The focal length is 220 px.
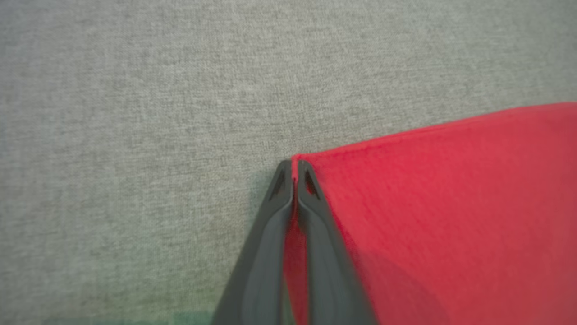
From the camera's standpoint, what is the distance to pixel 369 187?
90mm

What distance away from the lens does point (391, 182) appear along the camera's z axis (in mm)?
91

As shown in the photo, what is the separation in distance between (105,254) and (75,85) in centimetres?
6.9

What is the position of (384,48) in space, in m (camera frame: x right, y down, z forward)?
(0.047, -0.052, 0.107)

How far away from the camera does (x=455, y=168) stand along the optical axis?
3.74 inches

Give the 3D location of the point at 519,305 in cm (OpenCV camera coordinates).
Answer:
(9.4, 6.1, 8.4)

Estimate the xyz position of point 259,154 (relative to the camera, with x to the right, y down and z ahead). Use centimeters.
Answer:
(-1.2, -0.1, 8.9)

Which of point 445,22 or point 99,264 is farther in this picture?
point 445,22

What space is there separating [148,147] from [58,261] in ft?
0.168

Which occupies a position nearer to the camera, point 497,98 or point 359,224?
point 359,224

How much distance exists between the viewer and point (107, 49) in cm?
9.3

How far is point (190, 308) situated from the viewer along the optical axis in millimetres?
76

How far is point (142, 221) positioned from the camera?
8.0cm

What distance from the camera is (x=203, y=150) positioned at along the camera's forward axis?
0.087 metres

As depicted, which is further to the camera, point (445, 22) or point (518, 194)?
point (445, 22)

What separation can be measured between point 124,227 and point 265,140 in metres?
0.061

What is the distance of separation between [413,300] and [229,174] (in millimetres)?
85

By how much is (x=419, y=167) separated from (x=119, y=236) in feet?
0.397

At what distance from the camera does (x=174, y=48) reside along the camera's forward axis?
0.315 feet

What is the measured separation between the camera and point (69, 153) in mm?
82

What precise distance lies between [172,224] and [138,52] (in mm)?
75
